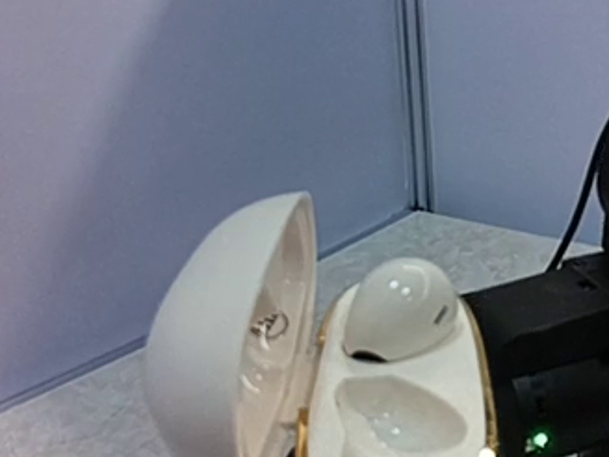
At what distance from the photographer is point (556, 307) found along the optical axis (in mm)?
208

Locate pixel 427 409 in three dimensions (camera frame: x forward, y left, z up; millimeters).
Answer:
(75, -15, -22)

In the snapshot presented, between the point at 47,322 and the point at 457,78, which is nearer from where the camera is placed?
the point at 47,322

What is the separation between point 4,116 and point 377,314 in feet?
1.890

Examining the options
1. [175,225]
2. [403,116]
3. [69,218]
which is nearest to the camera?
[69,218]

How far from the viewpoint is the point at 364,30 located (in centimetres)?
88.4

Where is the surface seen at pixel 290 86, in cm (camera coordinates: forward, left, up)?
(80.6, 1.9, 18.3)

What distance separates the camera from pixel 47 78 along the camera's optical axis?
583mm

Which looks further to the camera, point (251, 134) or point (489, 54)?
point (489, 54)

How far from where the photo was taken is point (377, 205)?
976 millimetres

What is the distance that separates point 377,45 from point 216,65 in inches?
11.70

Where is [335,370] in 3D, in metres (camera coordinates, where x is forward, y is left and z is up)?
(0.080, -0.004, -0.018)

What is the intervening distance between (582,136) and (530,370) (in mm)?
695

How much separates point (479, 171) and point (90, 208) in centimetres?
58.8

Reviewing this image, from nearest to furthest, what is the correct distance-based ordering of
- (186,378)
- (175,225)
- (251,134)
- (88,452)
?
(186,378) → (88,452) → (175,225) → (251,134)

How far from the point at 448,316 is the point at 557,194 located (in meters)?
0.854

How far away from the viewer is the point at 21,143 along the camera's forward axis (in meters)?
0.579

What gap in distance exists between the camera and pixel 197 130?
72.2 cm

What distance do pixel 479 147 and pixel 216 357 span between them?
3.005ft

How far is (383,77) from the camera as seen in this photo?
0.931 meters

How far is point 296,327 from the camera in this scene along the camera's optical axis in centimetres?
9.3

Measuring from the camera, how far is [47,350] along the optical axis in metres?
0.639

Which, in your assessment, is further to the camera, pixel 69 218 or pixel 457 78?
pixel 457 78
